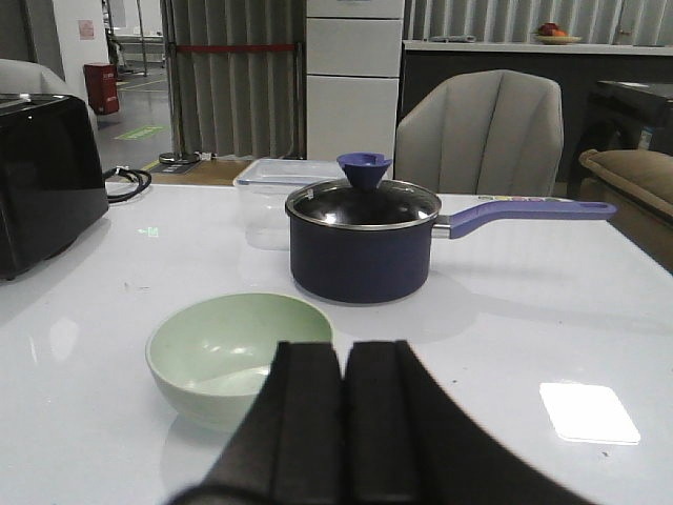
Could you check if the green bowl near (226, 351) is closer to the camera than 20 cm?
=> no
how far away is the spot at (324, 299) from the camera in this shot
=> approximately 55.6 cm
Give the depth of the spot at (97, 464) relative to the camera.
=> approximately 34.2 cm
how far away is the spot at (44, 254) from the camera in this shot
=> approximately 60.7 cm
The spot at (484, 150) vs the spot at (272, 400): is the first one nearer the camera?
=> no
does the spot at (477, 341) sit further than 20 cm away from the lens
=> yes
